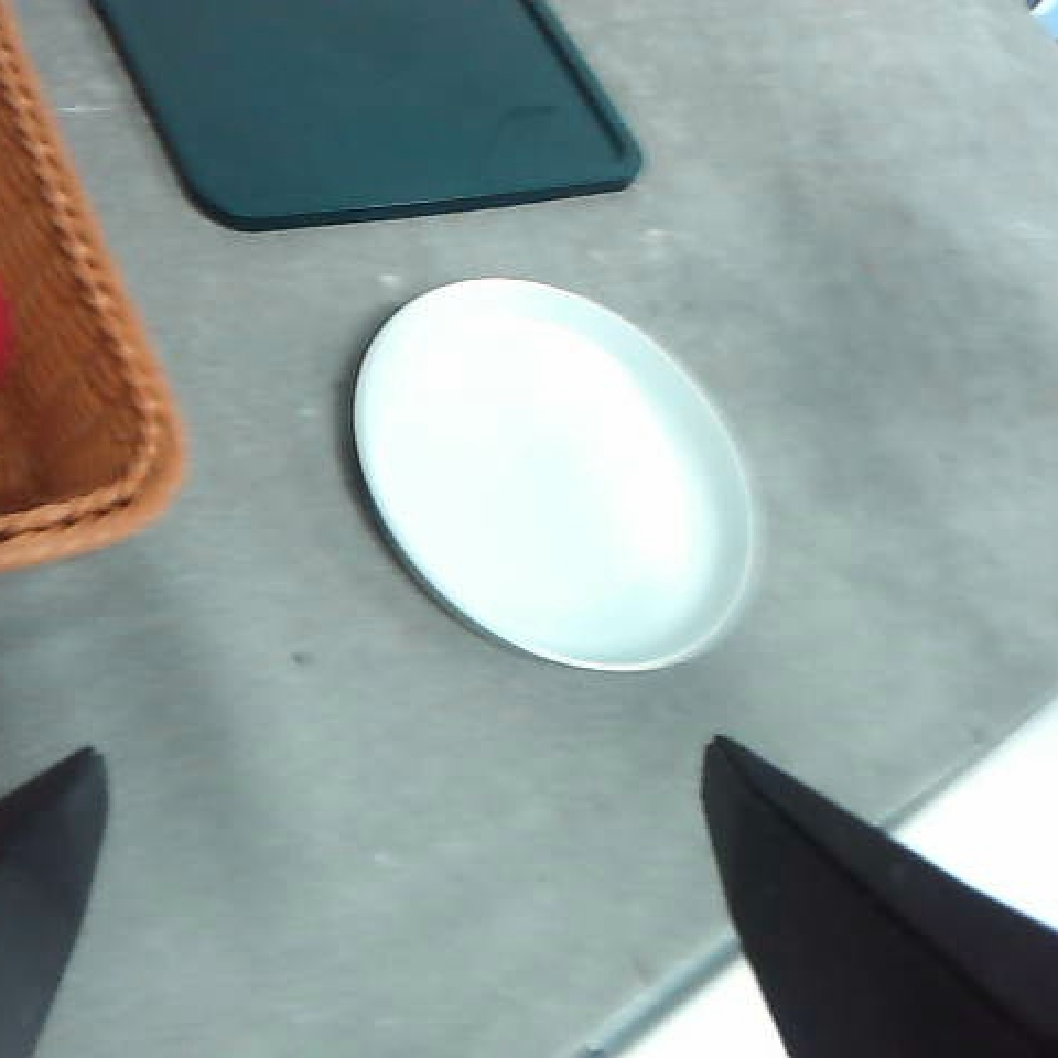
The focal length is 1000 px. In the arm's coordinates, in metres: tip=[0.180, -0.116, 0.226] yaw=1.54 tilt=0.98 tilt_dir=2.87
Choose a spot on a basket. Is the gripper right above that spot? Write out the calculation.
Basket: at (87, 441)
Going straight down, the gripper lands at: (172, 1014)
Gap right in the image ≈ -0.054 m
Gap up in the image ≈ 0.154 m
Image right, in the arm's axes = (cos(yaw), sin(yaw)) = (cos(1.54), sin(1.54)) = (0.031, 1.000)
Image up, in the arm's axes = (-sin(yaw), cos(yaw)) = (-1.000, 0.031)
Move = gap right × image right + gap up × image up = -0.054 × (0.031, 1.000) + 0.154 × (-1.000, 0.031) = (-0.156, -0.049) m
New position = tip + move = (0.180, -0.116) + (-0.156, -0.049) = (0.024, -0.165) m
Distance to move = √((-0.156)² + (-0.049)²) = 0.164 m
Lined up (within 0.02 m)? 0.164 ≥ 0.02, so no
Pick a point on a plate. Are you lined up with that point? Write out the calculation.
Plate: at (558, 472)
Going straight down, the gripper lands at: (172, 1014)
Gap right in the image ≈ 0.137 m
Gap up in the image ≈ 0.216 m
Image right, in the arm's axes = (cos(yaw), sin(yaw)) = (cos(1.54), sin(1.54)) = (0.031, 1.000)
Image up, in the arm's axes = (-sin(yaw), cos(yaw)) = (-1.000, 0.031)
Move = gap right × image right + gap up × image up = 0.137 × (0.031, 1.000) + 0.216 × (-1.000, 0.031) = (-0.212, 0.144) m
New position = tip + move = (0.180, -0.116) + (-0.212, 0.144) = (-0.032, 0.028) m
Distance to move = √((-0.212)² + 0.144²) = 0.256 m
Lined up (within 0.02 m)? 0.256 ≥ 0.02, so no
